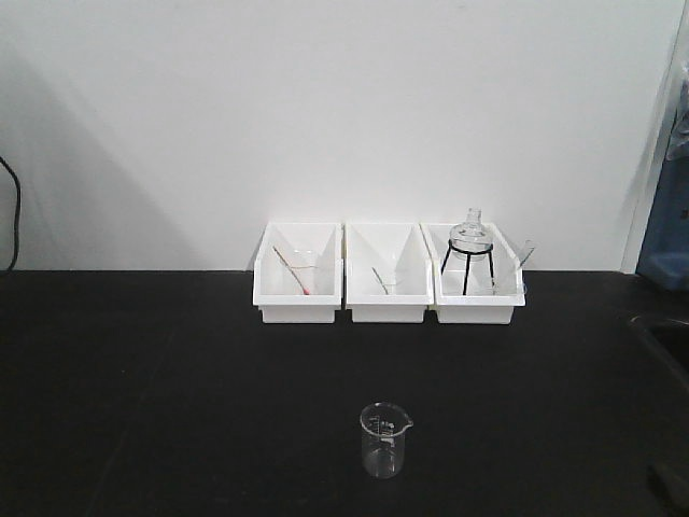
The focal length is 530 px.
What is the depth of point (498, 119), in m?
1.028
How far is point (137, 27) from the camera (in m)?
0.960
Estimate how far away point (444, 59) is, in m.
0.980
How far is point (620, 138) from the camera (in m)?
1.041
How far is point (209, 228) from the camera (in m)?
1.107
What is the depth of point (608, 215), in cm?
110.8
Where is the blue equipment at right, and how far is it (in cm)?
(664, 261), 108.4 cm
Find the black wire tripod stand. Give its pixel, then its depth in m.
(487, 251), 1.050 m
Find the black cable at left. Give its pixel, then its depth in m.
(17, 201), 1.076 m
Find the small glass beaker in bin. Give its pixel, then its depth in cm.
(300, 260), 111.7 cm
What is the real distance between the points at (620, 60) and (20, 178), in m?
1.175
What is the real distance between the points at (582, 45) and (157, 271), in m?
0.956
